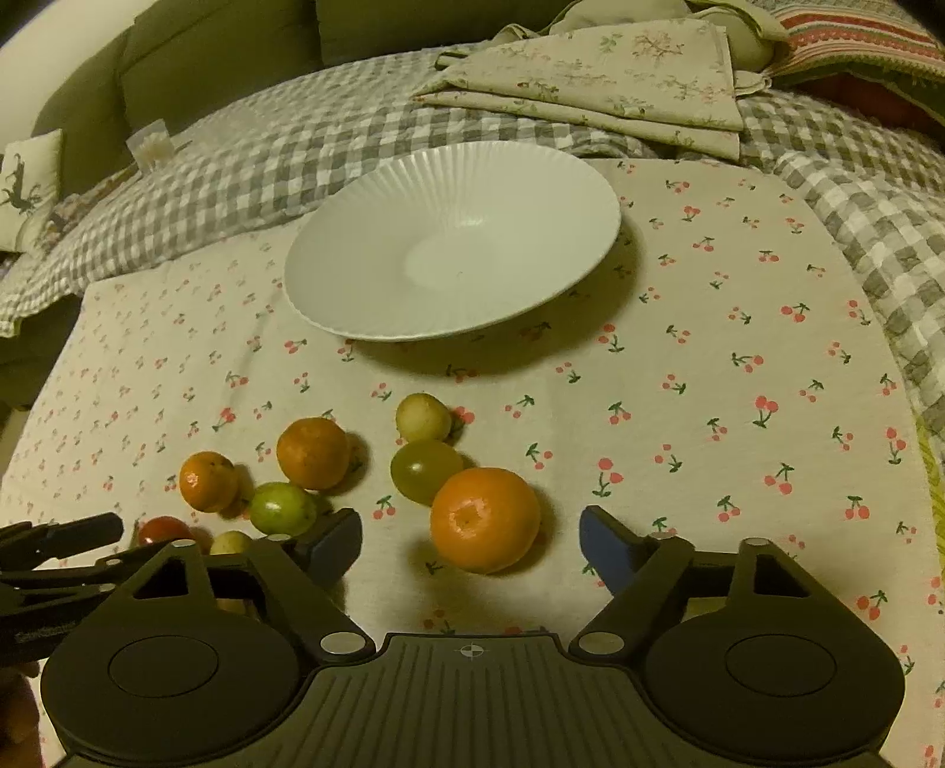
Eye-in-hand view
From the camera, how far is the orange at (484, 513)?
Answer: 15.8 cm.
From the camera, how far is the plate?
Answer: 29.4 cm.
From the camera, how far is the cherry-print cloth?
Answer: 19.6 cm.
